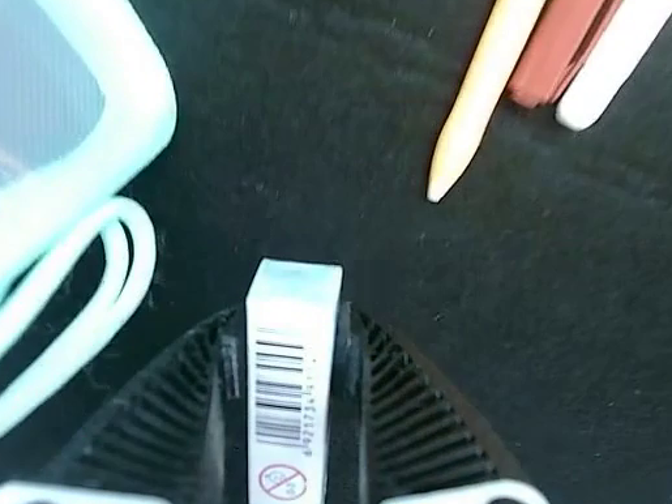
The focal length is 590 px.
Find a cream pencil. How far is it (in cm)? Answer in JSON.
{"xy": [495, 56], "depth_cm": 16.6}
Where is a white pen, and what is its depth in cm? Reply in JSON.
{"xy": [632, 35], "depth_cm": 16.4}
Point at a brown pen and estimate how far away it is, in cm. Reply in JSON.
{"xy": [573, 11], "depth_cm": 16.3}
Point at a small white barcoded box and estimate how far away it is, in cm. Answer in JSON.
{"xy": [289, 415], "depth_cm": 13.8}
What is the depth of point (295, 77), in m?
0.176
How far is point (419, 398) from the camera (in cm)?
10.4
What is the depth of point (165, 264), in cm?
20.3
